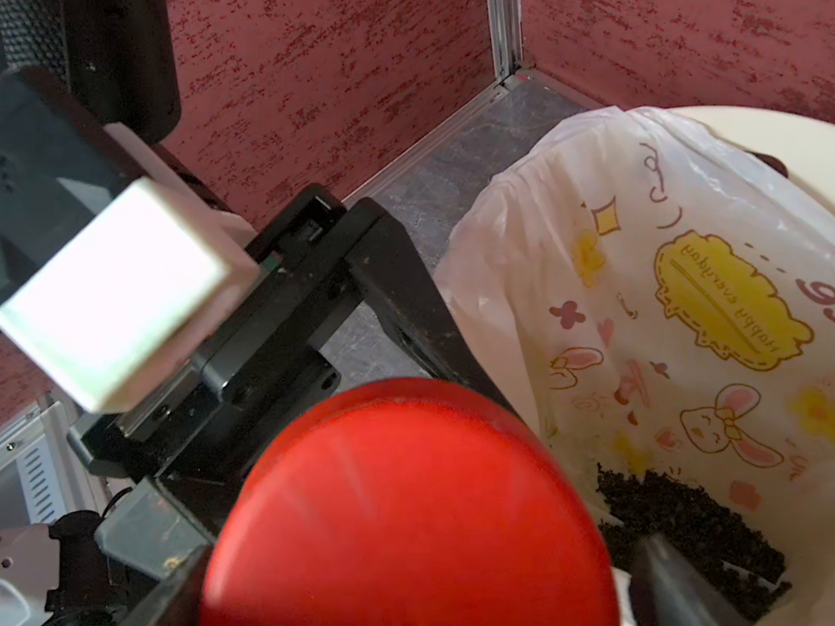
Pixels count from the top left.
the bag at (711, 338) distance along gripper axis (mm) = 244
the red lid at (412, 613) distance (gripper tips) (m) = 0.02
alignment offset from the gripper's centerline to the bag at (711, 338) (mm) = right 194; down 107
